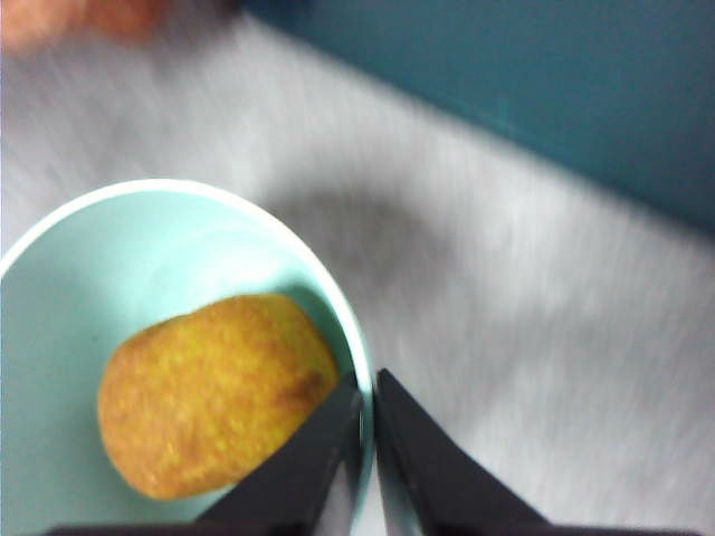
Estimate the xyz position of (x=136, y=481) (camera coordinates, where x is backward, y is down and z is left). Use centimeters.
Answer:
(-13.4, 5.7, 6.1)

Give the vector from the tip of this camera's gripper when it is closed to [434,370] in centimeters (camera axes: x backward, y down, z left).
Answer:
(-5.3, 0.7, -2.3)

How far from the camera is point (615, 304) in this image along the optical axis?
0.536 ft

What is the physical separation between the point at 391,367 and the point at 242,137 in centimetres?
10.9

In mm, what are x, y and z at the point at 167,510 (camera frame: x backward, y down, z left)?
(-160, 77, 63)

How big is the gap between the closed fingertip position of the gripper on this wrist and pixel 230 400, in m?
0.036

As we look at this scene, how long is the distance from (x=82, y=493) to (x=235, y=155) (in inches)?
5.07

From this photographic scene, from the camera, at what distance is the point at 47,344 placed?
154 millimetres

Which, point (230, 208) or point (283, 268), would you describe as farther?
point (283, 268)

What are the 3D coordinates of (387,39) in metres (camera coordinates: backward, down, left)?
(-0.187, -0.084, -0.008)

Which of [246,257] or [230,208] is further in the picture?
[246,257]

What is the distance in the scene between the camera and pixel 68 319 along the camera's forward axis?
0.514 feet

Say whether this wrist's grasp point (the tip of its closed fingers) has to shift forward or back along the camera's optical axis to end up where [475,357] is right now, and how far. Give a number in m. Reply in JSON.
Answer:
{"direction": "forward", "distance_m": 0.050}

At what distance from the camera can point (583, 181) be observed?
0.168m

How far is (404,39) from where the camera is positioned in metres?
0.185

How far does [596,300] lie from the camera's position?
0.165 metres

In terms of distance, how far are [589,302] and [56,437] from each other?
17.3 centimetres

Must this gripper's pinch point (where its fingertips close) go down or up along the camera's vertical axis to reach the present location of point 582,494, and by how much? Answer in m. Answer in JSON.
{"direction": "down", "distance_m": 0.043}

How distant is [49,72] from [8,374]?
0.153 meters

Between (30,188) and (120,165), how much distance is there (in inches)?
1.90

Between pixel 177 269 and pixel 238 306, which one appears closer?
pixel 238 306

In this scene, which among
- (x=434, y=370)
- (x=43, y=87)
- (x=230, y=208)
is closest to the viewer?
(x=230, y=208)

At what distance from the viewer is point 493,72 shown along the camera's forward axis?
17.5 centimetres

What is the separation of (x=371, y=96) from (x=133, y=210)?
9.8 centimetres

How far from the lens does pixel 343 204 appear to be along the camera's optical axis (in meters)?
0.190

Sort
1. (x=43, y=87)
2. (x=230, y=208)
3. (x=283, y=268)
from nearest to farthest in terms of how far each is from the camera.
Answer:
1. (x=230, y=208)
2. (x=283, y=268)
3. (x=43, y=87)

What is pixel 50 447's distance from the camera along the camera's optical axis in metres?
0.153
